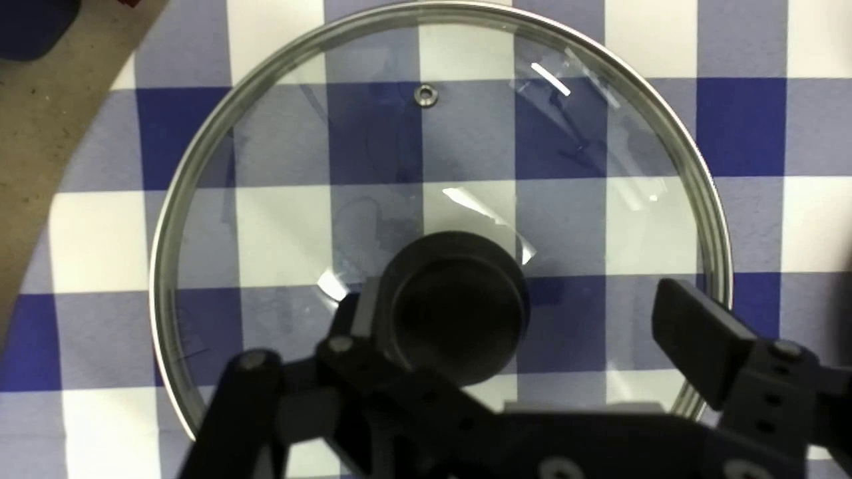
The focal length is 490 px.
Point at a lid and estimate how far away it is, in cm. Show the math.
Location: (442, 117)
Edges: (159, 224), (719, 204)
Size in the image = √((719 − 159)² + (224 − 204)²) = 560 px
Physical size ≈ 24.0 cm
Depth = focal length × physical size / size in the image = 490 × 24.0 / 560 = 21.0 cm
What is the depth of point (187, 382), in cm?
22.0
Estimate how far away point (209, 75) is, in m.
0.211
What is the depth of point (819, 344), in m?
0.227
